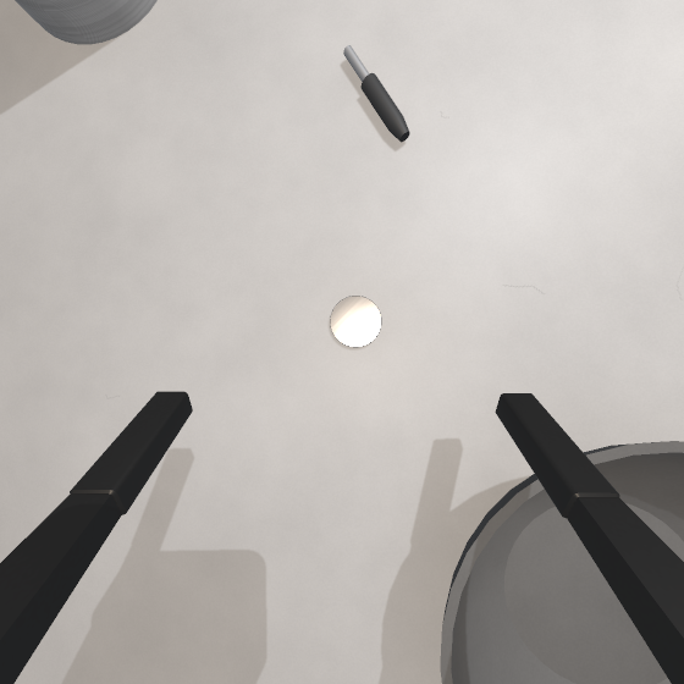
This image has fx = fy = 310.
For the fingers to point straight at the plug, how much horizontal and vertical travel is needed? (in cm)
Right by 1.4 cm; up by 8.8 cm.
For the fingers to point straight at the point at <264, 244>, how much horizontal and vertical travel is needed? (in cm)
Left by 3.5 cm; up by 3.4 cm.
For the fingers to point straight at the coin, how much horizontal and vertical travel is needed? (in cm)
Right by 0.5 cm; up by 0.7 cm.
For the fingers to point straight at the bowl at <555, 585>, how much horizontal and vertical travel is needed? (in cm)
Right by 7.8 cm; down by 7.3 cm.
